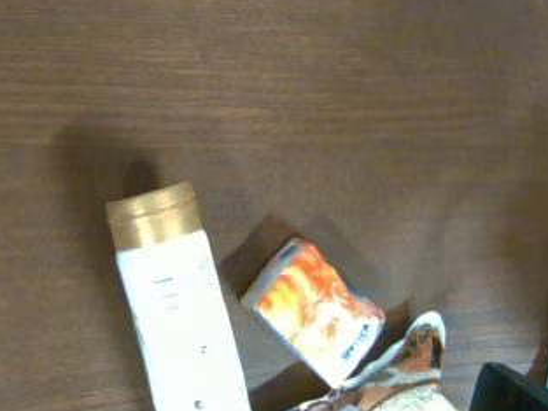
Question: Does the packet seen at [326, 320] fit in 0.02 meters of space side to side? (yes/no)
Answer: No.

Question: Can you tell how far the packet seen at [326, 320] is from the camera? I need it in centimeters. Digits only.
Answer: 32.5

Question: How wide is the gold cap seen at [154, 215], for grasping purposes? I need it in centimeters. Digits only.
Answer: 2.6

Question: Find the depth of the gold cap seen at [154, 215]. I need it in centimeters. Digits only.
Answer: 28.4

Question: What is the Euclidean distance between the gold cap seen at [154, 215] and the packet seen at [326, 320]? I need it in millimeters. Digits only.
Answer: 120

